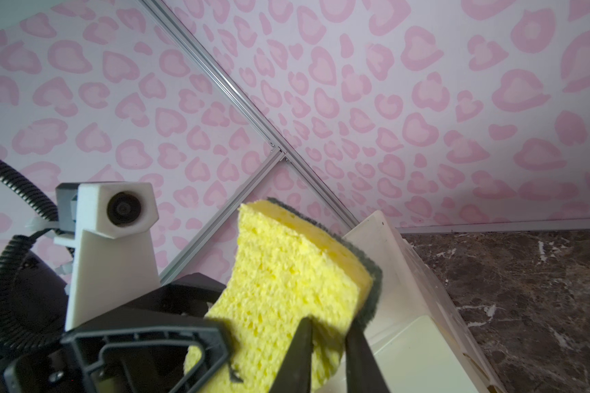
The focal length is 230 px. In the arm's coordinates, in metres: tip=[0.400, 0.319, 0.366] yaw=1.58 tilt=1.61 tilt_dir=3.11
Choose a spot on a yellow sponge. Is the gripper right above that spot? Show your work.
Yellow sponge: at (298, 277)
Where the gripper would land: (327, 330)
Error right in the image ≈ 0.003 m
Error up in the image ≈ 0.008 m
Image right, in the arm's axes = (cos(yaw), sin(yaw)) = (cos(1.58), sin(1.58)) = (-0.009, 1.000)
Image up, in the arm's axes = (-sin(yaw), cos(yaw)) = (-1.000, -0.009)
Move = error right · image right + error up · image up = 0.003 · (-0.009, 1.000) + 0.008 · (-1.000, -0.009) = (-0.008, 0.003) m
Target = tip + move = (0.400, 0.319) + (-0.008, 0.003) = (0.392, 0.322) m
Distance to move = √((-0.008)² + 0.003²) = 0.009 m
Lined up (within 0.02 m)? 0.009 < 0.02, so yes
